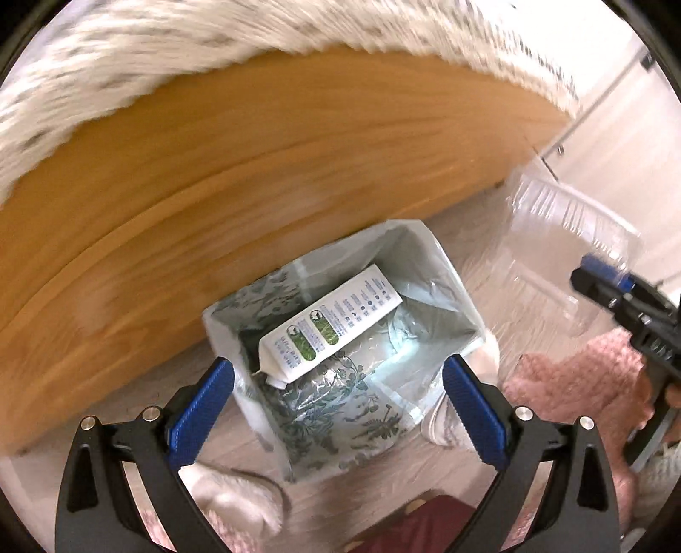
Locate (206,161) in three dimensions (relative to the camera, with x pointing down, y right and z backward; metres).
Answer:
(-0.056, -0.058, -0.097)

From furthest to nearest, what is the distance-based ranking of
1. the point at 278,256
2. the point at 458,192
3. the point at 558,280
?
the point at 558,280 → the point at 458,192 → the point at 278,256

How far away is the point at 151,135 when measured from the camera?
6.6 cm

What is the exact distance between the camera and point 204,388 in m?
0.085

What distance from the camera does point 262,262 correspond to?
0.233m

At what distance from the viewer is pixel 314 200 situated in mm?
187

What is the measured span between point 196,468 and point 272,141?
465mm

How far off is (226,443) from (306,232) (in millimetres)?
378

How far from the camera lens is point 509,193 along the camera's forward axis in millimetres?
712

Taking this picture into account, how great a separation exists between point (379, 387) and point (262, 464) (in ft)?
0.819

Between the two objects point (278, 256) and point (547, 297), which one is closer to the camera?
point (278, 256)

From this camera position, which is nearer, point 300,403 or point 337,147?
point 337,147

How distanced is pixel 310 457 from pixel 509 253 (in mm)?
683

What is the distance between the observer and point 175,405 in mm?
73

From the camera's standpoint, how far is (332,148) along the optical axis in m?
0.142

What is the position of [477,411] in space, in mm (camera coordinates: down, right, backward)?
(46, 51, -77)

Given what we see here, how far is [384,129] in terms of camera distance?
14.9 centimetres

